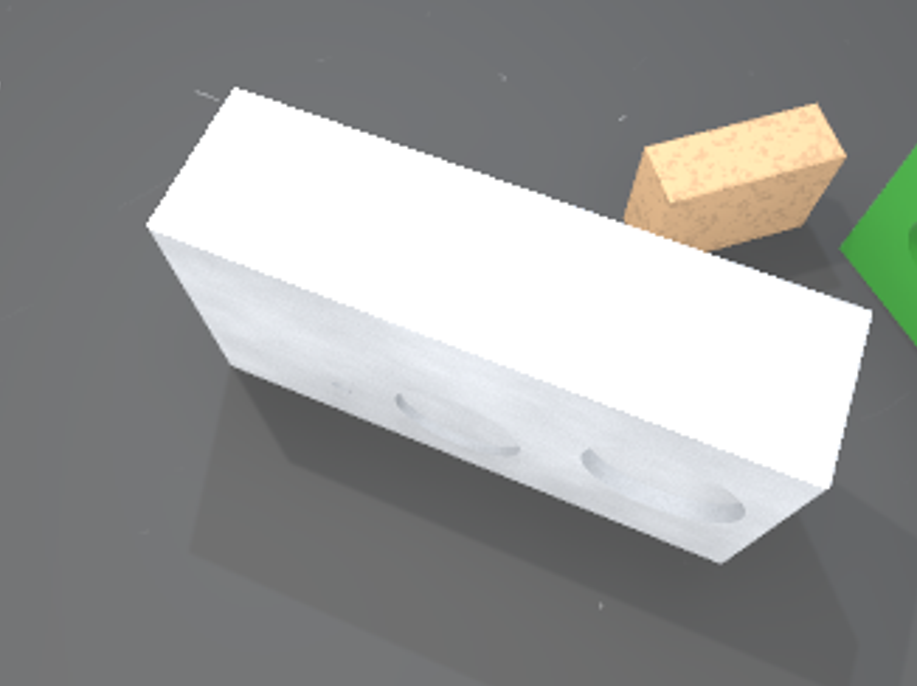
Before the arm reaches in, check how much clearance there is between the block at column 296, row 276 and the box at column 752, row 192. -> about 1.6in
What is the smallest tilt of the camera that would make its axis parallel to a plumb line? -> about 22 deg
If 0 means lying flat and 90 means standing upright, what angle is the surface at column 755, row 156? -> about 0 deg
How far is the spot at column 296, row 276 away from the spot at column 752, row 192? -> about 6.1in
